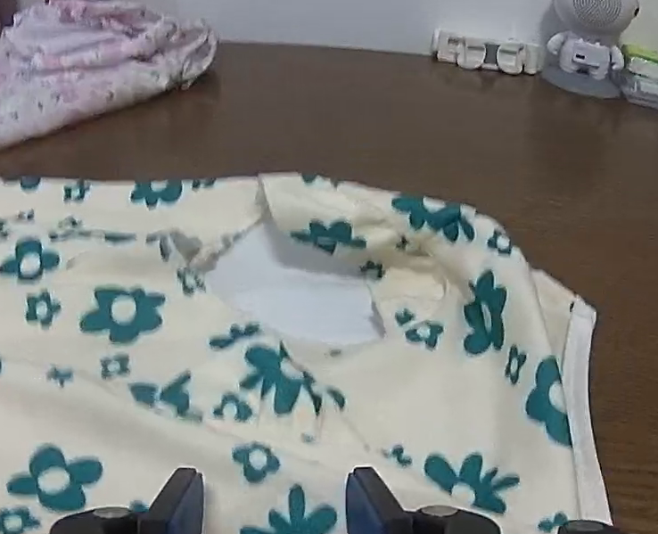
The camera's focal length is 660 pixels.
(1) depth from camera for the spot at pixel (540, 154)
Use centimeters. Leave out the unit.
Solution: 43.8
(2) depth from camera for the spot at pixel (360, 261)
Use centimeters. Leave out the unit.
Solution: 29.2
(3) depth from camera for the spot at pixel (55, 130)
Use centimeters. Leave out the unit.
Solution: 43.3
